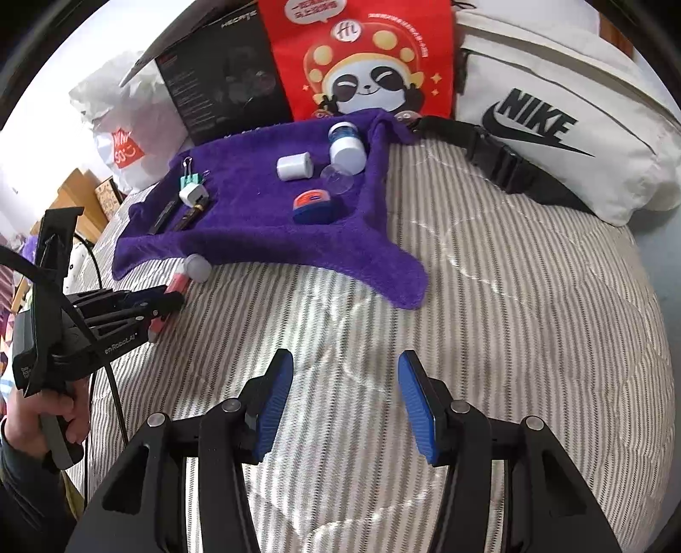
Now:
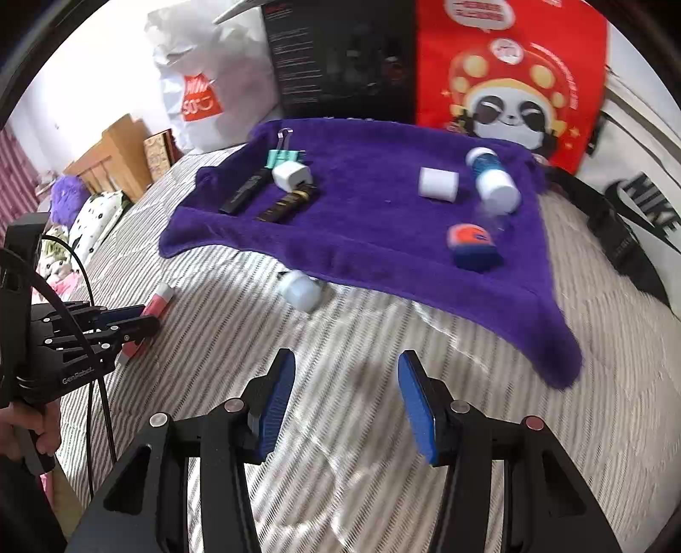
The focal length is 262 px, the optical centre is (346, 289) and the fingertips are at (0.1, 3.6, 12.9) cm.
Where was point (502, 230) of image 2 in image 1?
[350, 186]
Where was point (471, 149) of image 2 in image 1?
[331, 127]
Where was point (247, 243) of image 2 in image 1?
[164, 252]
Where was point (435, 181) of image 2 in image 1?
[288, 165]
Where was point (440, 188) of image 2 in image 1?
[294, 170]
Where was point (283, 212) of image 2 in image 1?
[185, 224]
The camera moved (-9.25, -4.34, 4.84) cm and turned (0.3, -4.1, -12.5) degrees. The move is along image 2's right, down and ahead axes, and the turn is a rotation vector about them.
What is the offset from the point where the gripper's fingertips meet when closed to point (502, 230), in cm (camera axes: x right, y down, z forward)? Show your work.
Same point in image 1: (350, 186)
Lens distortion: too large to triangulate
Estimated depth: about 19.8 cm
Right of the camera: about 13.8 cm
Down from the camera: about -5.2 cm
From the fingertips = (right, down, depth) - fingertips = (13.8, -5.2, 19.8) - (0.1, 3.6, 12.9) = (13.7, -8.8, 6.9) cm
Between the fingers? no
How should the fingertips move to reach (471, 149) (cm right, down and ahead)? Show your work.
Same point in image 1: (331, 127)
Lens distortion: too large to triangulate
Estimated depth: about 23.9 cm
Right of the camera: about 14.1 cm
Down from the camera: about -15.6 cm
From the fingertips = (right, down, depth) - fingertips = (14.1, -15.6, 23.9) - (0.1, 3.6, 12.9) = (14.0, -19.2, 11.0) cm
Between the fingers? no
